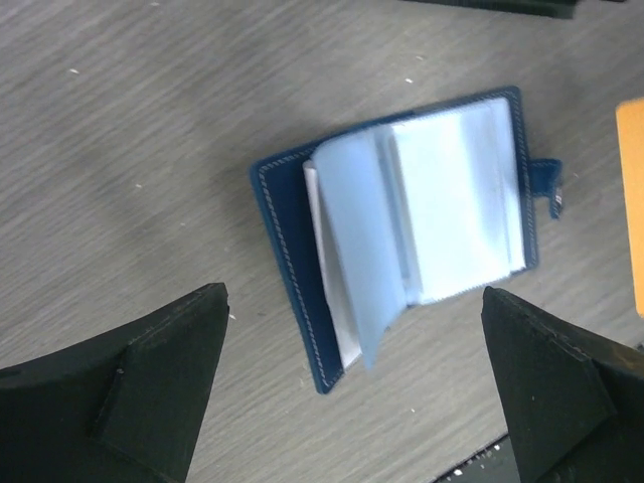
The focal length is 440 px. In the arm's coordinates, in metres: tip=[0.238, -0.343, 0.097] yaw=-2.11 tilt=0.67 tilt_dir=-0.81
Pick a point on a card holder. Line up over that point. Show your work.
Card holder: pixel (277, 173)
Where the gripper would land: (340, 276)
Offset right in the picture ≈ -0.023 m
Offset up in the picture ≈ 0.041 m
Picture right, in the arm's axes = (cos(yaw), sin(yaw)) = (cos(-2.11), sin(-2.11)) = (-0.513, -0.858)
Picture up, in the arm's axes = (-sin(yaw), cos(yaw)) = (0.858, -0.513)
Move = offset right × picture right + offset up × picture up = -0.023 × (-0.513, -0.858) + 0.041 × (0.858, -0.513) = (0.047, -0.001) m
Goal = tip + move = (0.238, -0.343) + (0.047, -0.001) = (0.285, -0.344) m
Distance to move = √(0.047² + (-0.001)²) = 0.047 m
Lined up already (within 0.02 m)? 0.047 ≥ 0.02, so no
